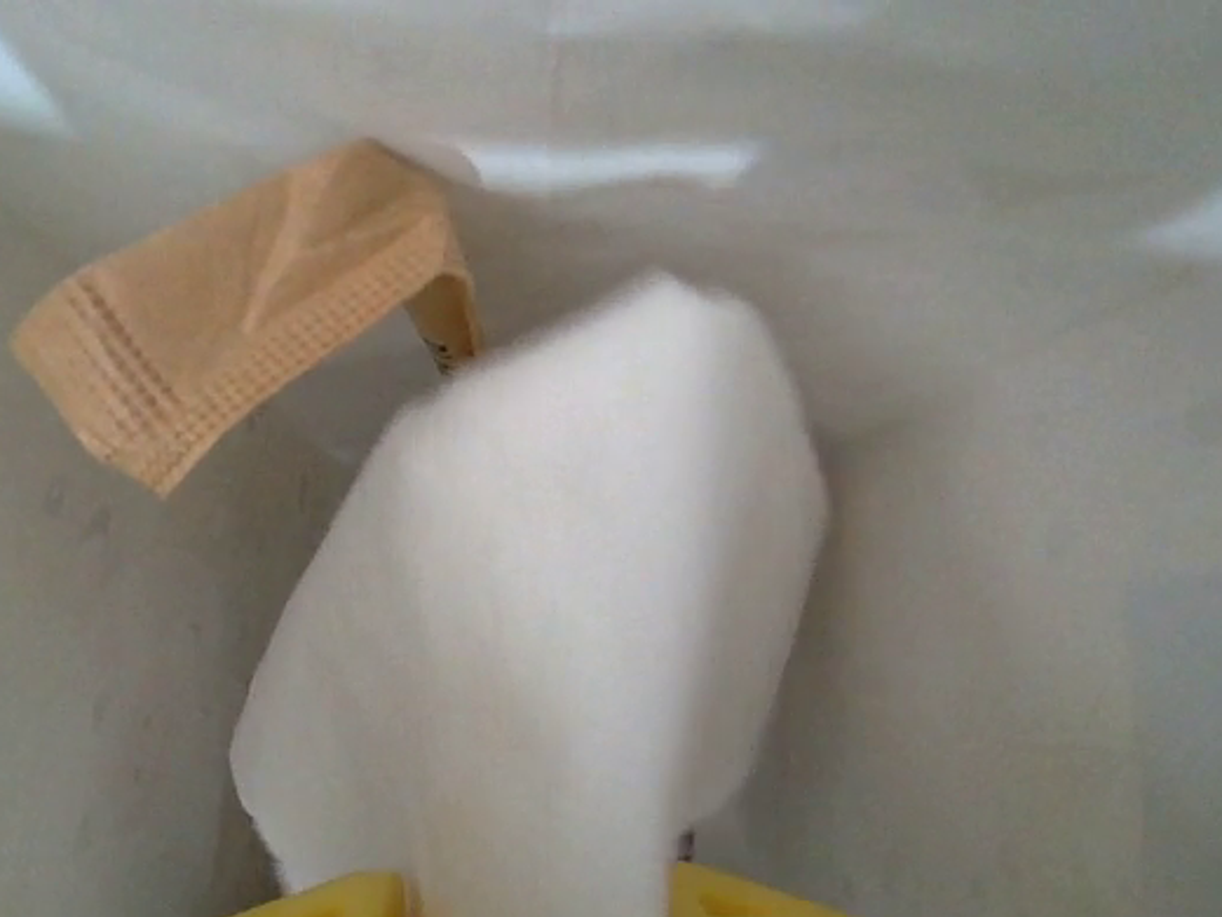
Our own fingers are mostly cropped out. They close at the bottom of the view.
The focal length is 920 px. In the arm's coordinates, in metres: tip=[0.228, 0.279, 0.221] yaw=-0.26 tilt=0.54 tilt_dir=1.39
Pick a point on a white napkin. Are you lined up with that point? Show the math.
White napkin: at (557, 634)
Spot straight below the gripper: (522, 910)
Gap right in the picture ≈ 0.004 m
Gap up in the picture ≈ 0.028 m
Picture right, in the arm's axes = (cos(yaw), sin(yaw)) = (cos(-0.26), sin(-0.26)) = (0.966, -0.257)
Picture up, in the arm's axes = (-sin(yaw), cos(yaw)) = (0.257, 0.966)
Move = gap right · picture right + gap up · picture up = 0.004 · (0.966, -0.257) + 0.028 · (0.257, 0.966) = (0.011, 0.026) m
Target = tip + move = (0.228, 0.279) + (0.011, 0.026) = (0.239, 0.305) m
Length of the move = √(0.011² + 0.026²) = 0.028 m
Lined up (within 0.02 m)? 0.028 ≥ 0.02, so no
